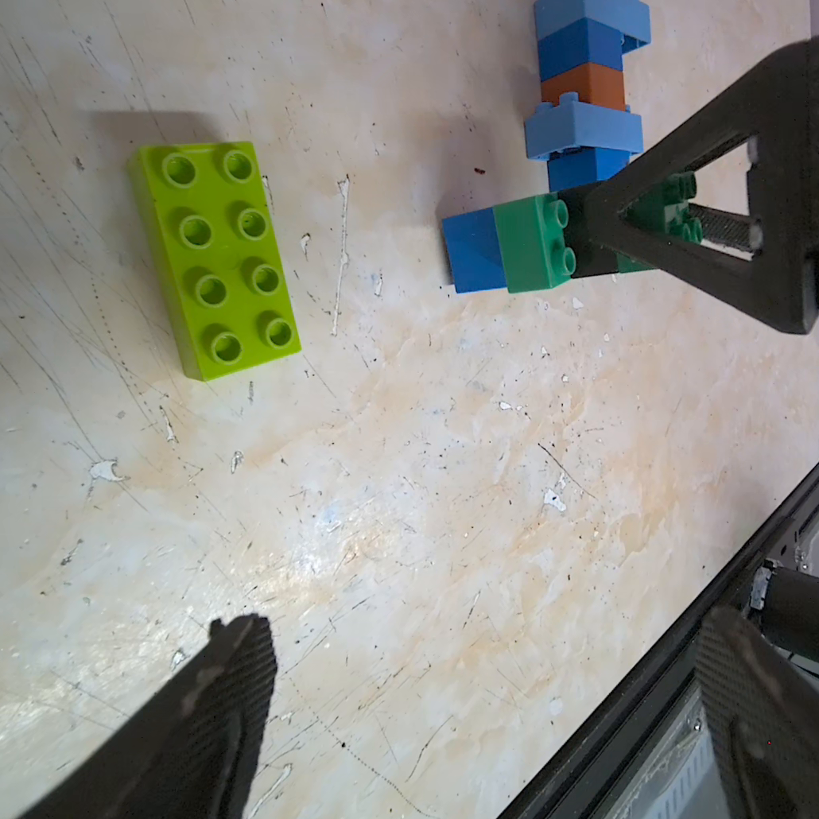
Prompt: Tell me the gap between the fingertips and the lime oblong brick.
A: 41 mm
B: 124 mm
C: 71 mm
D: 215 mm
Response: B

